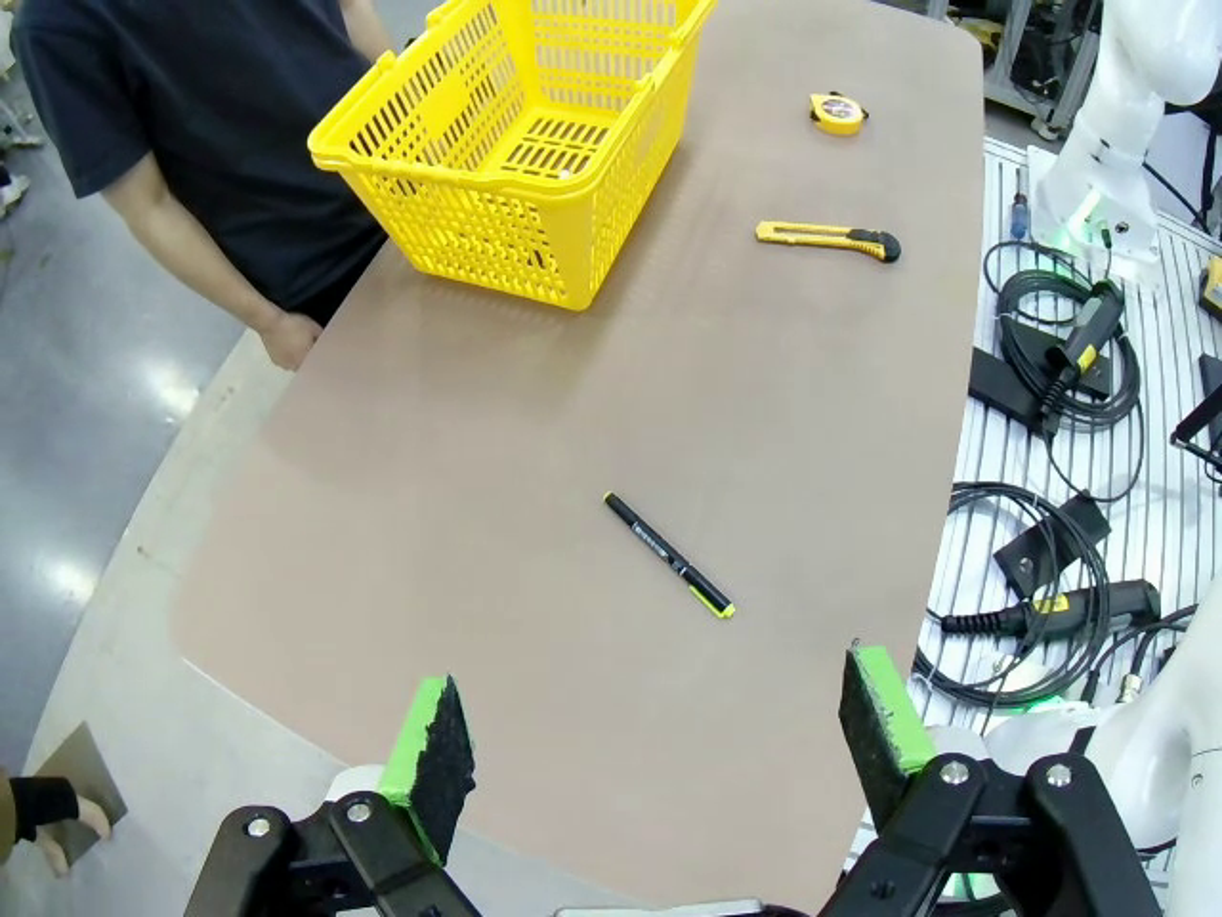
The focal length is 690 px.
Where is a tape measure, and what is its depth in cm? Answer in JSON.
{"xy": [833, 109], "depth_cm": 70.4}
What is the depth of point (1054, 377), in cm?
68.8
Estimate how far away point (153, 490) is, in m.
1.60
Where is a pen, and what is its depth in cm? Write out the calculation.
Position in the image: (715, 600)
Endpoints: (607, 492), (730, 615)
Size in pixels = sqrt((730 - 607)^2 + (615 - 492)^2) = 174 px
Real size: about 13.4 cm
Depth = focal length * real size / size in pixels = 690 * 13.4 / 174 = 53.1 cm
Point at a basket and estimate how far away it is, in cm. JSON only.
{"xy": [506, 148], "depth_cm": 72.3}
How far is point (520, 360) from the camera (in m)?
0.60
